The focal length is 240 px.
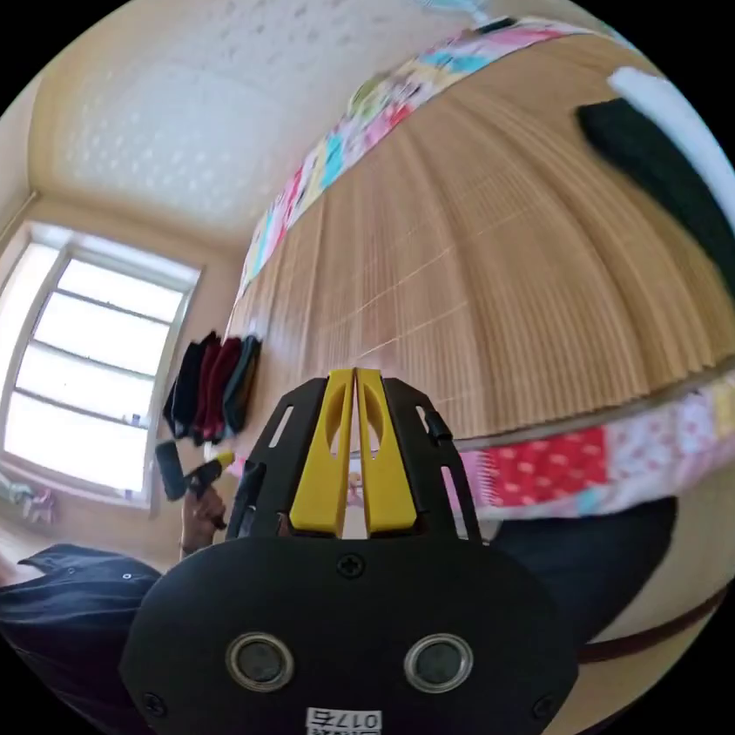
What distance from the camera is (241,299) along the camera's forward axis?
1.192 meters

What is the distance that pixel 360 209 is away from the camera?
1.619ft

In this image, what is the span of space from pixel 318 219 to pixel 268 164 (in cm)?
104.9

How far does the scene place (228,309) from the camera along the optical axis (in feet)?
5.481

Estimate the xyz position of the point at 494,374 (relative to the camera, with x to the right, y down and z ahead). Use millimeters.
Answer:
(122, 6, 218)

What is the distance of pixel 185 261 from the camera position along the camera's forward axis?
59.40 inches

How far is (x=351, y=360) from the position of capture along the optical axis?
37.8cm

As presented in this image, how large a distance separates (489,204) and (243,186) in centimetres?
172.3

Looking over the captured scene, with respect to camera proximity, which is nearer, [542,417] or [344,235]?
[542,417]

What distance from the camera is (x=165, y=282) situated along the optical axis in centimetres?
154.4

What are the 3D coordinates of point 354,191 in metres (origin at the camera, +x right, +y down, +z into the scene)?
(-0.028, -0.463, 0.548)

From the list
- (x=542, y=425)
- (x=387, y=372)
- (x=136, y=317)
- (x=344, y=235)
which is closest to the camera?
(x=542, y=425)

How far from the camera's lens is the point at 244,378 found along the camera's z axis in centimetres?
67.5

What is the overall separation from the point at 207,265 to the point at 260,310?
1.358 metres

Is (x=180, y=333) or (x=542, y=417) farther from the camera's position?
(x=180, y=333)

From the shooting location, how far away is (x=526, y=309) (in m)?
0.209

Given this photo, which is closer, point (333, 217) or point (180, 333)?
point (333, 217)

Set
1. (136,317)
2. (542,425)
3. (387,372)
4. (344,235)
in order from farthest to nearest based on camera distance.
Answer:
(136,317)
(344,235)
(387,372)
(542,425)

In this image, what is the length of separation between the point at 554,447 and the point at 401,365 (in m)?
0.193

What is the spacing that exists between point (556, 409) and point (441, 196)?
34.0cm

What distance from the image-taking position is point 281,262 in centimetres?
79.7

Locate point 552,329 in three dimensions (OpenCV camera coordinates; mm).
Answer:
(169, -35, 187)

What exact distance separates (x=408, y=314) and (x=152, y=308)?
2.156m
